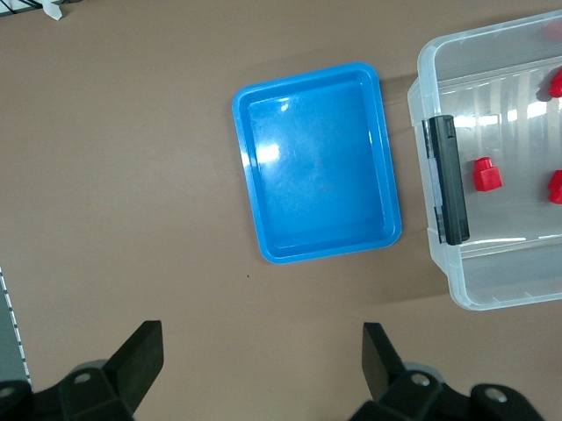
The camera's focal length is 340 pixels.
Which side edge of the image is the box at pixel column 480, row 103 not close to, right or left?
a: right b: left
b: left
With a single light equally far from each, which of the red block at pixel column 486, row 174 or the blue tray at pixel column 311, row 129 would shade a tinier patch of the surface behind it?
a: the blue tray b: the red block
b: the red block
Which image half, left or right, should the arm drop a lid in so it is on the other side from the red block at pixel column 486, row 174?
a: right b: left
b: left
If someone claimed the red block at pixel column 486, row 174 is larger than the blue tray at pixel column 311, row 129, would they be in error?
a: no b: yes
b: yes
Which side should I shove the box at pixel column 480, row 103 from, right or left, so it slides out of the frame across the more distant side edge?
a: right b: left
a: right
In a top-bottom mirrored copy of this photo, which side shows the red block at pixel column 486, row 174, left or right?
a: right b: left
a: right
